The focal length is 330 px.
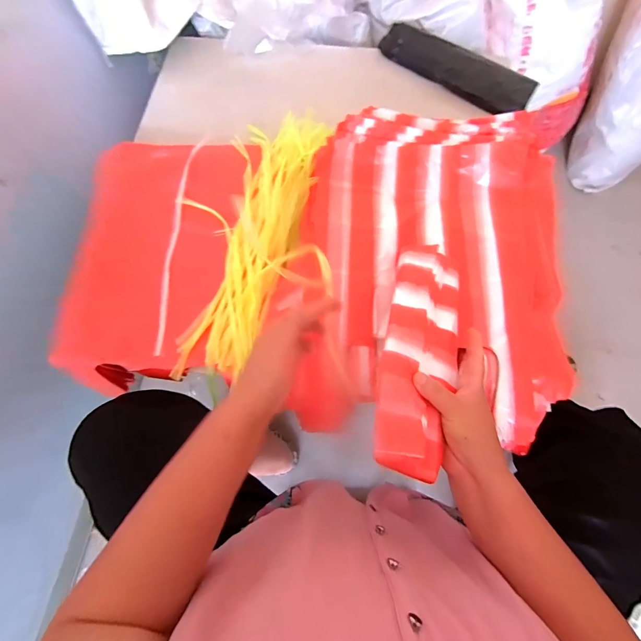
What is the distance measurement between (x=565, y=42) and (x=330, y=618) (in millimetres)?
1250

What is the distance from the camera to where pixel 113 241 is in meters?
0.57

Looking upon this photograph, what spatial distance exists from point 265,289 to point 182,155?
360 millimetres

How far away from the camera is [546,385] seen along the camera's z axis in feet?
1.49

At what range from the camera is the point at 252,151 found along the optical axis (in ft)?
2.08

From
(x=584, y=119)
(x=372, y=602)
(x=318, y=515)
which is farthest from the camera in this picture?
(x=584, y=119)

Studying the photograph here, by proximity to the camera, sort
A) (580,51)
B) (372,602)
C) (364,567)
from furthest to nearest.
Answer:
(580,51) > (364,567) > (372,602)

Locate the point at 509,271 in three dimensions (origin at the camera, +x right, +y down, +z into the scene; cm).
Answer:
(28.3, -7.3, 48.9)

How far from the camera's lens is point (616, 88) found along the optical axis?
92.6 centimetres

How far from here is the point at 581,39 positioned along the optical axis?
0.81 m

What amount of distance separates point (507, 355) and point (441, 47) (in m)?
0.67

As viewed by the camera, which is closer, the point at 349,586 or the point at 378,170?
the point at 349,586

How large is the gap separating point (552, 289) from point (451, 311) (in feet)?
0.60

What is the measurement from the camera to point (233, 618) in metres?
0.25

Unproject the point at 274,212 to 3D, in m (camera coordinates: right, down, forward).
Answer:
(-0.080, -0.189, 0.568)

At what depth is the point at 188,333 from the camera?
526mm

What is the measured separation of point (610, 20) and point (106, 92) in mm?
1405

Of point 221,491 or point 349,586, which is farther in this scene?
point 221,491

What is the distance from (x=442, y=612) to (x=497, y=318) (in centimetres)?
35.7

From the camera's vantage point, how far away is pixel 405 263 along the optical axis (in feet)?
1.50

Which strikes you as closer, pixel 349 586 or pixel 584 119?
pixel 349 586

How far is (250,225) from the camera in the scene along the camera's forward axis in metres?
0.56

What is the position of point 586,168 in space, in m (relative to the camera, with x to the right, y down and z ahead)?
(0.892, -0.509, 1.094)
